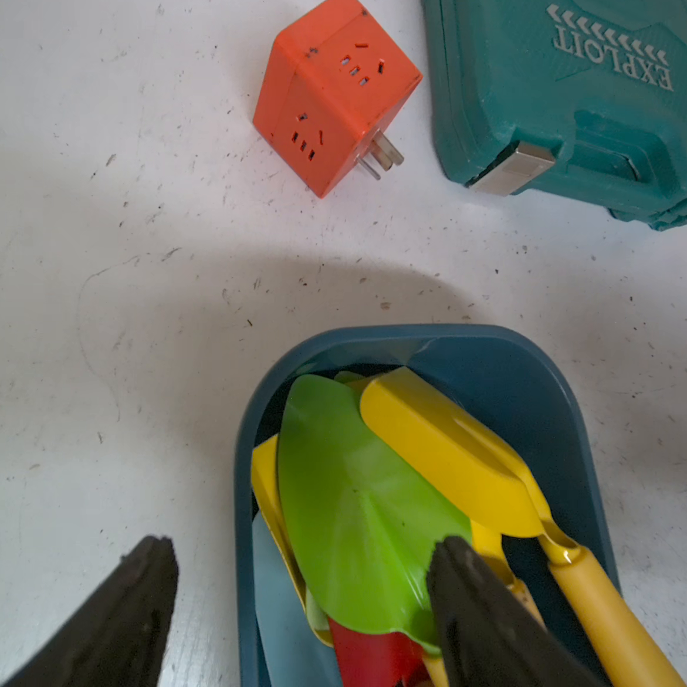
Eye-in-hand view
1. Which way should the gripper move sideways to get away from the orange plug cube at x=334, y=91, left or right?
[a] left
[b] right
a
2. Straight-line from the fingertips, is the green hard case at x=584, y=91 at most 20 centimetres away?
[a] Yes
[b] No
b
